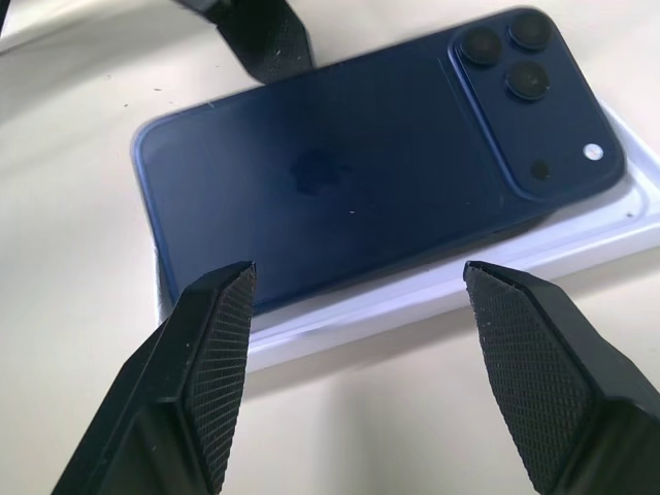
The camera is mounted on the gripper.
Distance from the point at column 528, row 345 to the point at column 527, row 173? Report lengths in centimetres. Approx. 8.9 centimetres.
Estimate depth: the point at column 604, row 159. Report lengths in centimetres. Approx. 14.5 centimetres.
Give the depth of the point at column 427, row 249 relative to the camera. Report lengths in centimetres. Approx. 13.3 centimetres.
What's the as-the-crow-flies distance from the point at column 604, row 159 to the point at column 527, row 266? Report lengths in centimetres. Approx. 5.2 centimetres.
